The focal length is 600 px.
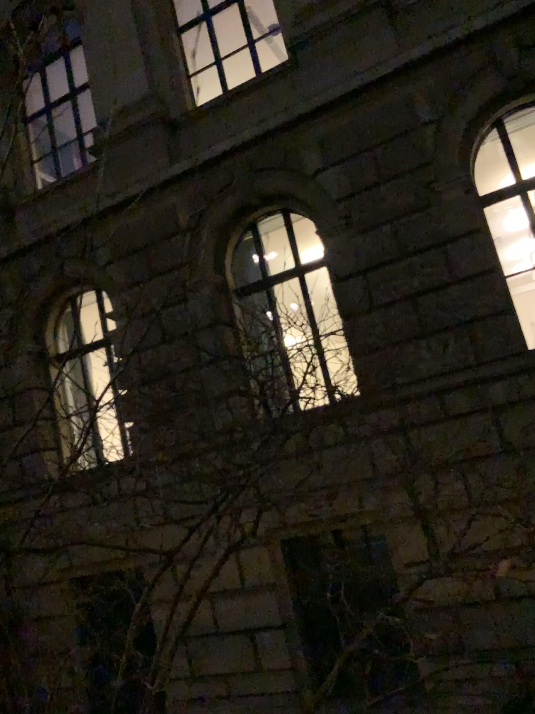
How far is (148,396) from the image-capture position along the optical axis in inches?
47.3

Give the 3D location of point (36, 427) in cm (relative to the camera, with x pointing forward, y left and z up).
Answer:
(111, 43, -14)

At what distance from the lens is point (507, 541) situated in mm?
1210

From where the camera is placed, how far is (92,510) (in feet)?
4.06

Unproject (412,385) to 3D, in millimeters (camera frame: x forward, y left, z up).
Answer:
(1313, -322, -78)

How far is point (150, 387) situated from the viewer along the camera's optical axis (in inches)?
47.6

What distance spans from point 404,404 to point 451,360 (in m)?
0.45

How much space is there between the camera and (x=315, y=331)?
1124mm

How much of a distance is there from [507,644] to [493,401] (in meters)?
0.99

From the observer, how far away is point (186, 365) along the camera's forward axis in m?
1.25

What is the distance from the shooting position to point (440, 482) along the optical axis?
5.20ft

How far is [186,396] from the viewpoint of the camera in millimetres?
1246

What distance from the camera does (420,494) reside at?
5.22 feet

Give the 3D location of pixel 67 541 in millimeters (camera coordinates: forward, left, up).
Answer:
(1359, 454, -436)
